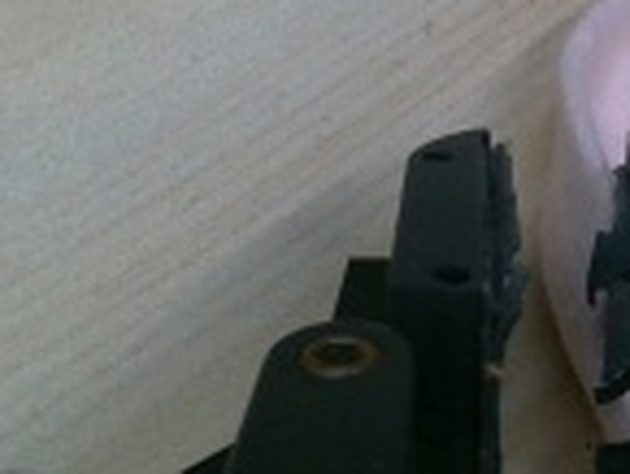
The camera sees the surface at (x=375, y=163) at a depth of 12.4 centimetres.
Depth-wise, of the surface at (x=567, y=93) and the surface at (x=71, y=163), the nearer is the surface at (x=567, y=93).
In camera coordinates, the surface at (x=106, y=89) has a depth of 12.8 centimetres.
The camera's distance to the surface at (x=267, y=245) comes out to 12.2 centimetres.
